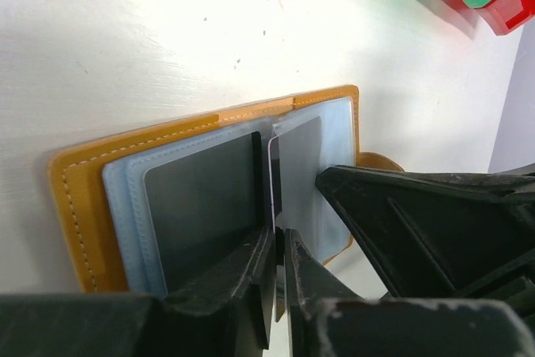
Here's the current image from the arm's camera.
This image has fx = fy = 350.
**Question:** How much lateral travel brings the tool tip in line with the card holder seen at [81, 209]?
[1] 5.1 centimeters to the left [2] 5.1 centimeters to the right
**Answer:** [1]

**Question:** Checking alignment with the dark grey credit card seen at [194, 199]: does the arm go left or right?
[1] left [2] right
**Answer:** [1]

